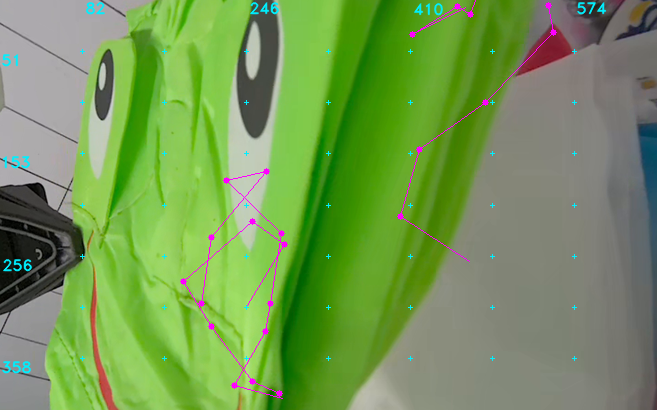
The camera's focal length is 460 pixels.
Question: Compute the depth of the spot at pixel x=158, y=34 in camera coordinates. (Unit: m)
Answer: 0.185 meters

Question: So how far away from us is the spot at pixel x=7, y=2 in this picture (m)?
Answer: 0.494 meters

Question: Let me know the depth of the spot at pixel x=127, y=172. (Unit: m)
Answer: 0.187 meters

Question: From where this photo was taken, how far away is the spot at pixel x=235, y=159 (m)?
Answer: 0.100 meters

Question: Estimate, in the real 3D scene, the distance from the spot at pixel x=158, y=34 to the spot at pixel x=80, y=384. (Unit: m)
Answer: 0.141 meters

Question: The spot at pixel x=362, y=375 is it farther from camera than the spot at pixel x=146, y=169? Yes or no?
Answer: no

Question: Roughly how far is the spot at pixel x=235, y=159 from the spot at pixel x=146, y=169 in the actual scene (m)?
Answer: 0.093 meters

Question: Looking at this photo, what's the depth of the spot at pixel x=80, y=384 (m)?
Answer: 0.181 meters

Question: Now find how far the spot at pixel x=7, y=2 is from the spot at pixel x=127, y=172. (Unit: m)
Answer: 0.471 meters

